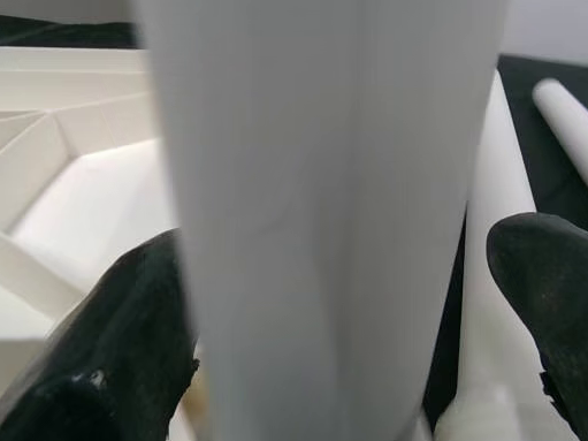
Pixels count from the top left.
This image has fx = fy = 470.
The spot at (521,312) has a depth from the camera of 89 mm.
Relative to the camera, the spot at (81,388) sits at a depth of 61 mm.
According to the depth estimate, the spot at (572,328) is 72 mm from the camera.
